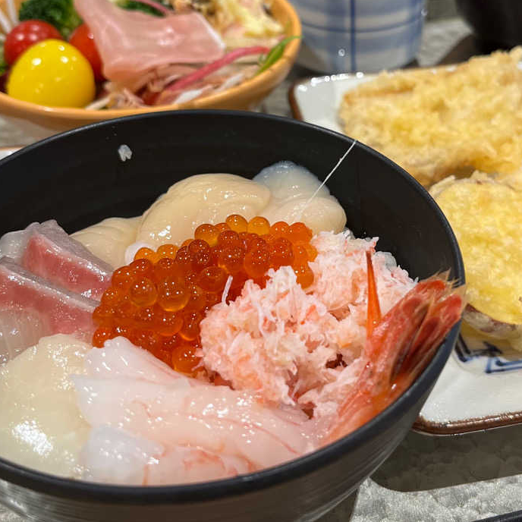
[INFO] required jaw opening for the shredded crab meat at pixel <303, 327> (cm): 4.3
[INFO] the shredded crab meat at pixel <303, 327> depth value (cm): 32.7
